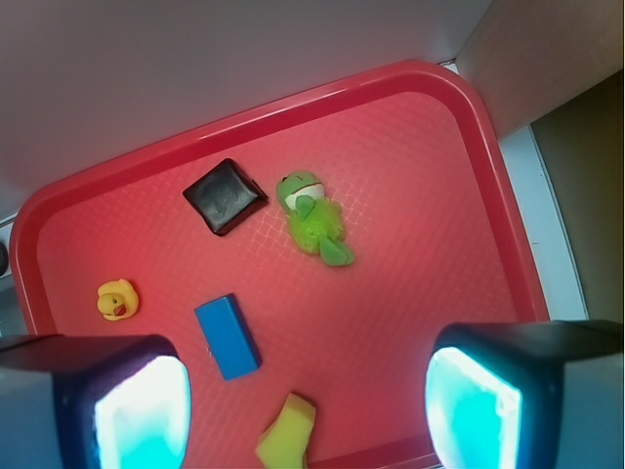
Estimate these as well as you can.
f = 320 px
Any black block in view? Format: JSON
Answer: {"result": true}
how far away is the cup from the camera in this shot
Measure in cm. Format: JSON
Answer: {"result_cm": null}
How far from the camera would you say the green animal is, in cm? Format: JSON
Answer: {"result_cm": 24.4}
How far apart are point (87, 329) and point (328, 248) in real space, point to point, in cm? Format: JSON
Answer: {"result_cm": 22.3}
